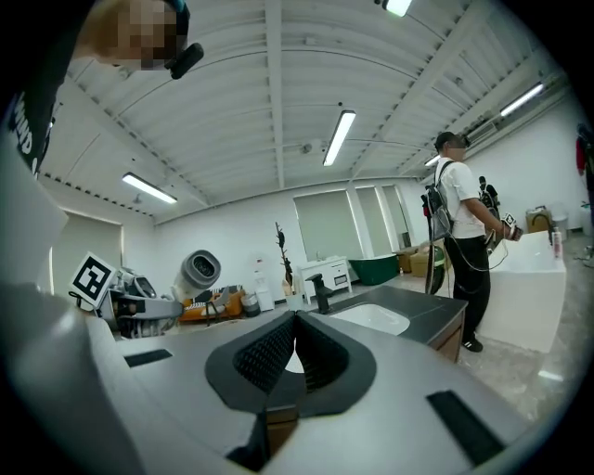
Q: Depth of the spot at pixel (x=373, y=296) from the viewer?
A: It's 67.6 cm away.
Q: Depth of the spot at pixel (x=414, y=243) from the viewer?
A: It's 361.7 cm away.
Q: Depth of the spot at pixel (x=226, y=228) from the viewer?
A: It's 309.1 cm away.
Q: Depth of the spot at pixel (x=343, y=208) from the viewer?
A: It's 352.5 cm away.
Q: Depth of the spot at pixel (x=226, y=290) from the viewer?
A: It's 205.4 cm away.
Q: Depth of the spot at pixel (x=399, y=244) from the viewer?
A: It's 368.4 cm away.
